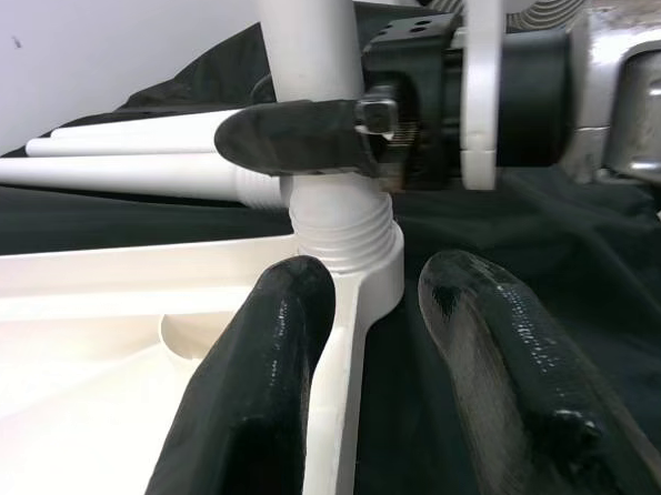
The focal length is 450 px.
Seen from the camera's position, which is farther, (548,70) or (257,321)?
(548,70)

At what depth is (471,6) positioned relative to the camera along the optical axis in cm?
13.6

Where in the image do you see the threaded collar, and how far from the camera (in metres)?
[341,228], 0.200 metres

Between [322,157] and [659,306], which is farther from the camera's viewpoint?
[659,306]

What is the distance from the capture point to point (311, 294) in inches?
3.31

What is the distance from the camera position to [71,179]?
12.71 inches

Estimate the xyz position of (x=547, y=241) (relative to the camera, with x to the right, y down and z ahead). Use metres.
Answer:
(0.117, -0.003, 0.244)

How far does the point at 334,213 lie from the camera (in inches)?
7.71

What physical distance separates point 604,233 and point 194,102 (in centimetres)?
43.9

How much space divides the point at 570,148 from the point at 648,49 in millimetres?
33

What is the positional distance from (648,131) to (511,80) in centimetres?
4.2

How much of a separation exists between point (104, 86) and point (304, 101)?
51.1cm

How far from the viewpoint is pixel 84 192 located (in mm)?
329

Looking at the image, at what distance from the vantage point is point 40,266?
0.732ft

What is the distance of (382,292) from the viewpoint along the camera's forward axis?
21.2cm

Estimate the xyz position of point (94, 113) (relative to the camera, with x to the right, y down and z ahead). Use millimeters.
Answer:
(-290, -165, 560)

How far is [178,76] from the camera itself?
58.8cm

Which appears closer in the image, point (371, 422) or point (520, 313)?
point (520, 313)
